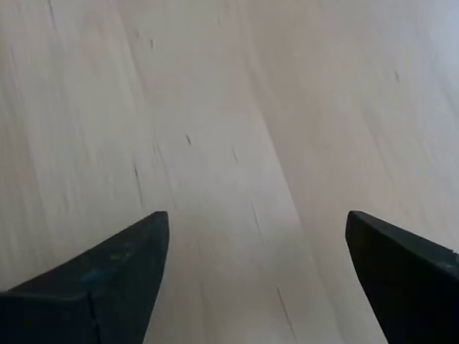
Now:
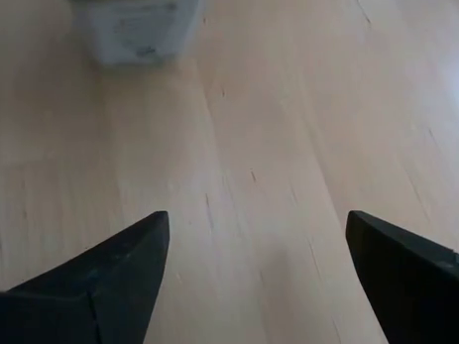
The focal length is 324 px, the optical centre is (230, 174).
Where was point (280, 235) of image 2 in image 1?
[219, 204]
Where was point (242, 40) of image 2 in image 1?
out of view
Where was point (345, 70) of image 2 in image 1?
[298, 8]
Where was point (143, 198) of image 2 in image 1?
[62, 175]
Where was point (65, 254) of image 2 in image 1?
out of view
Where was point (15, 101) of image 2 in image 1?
out of view
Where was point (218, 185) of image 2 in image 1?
[148, 154]
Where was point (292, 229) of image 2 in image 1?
[234, 197]
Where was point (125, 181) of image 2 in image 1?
[41, 158]
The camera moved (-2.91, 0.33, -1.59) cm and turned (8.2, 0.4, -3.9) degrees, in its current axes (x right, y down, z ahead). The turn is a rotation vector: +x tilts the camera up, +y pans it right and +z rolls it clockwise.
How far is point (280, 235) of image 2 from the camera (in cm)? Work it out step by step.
In image 1: (219, 204)
Lens distortion: small
Without the rotation = (219, 204) rotated by (-8.2, -0.4, 3.9) degrees = (213, 251)
Disparity in x = 213 − 280 = -67 px
Pixels from centre = 213 − 230 = -17 px
Depth = (focal length × move right − pixels from centre × move ahead) / disparity = (324 × (-2.91) − (-17) × (-1.59)) / (-67) = (-942.84 − 27.03) / (-67) = -969.87 / (-67) = 14.5 cm
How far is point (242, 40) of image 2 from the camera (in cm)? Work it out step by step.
In image 1: out of view, so can't triangulate
Estimated depth ≈ 18.0 cm
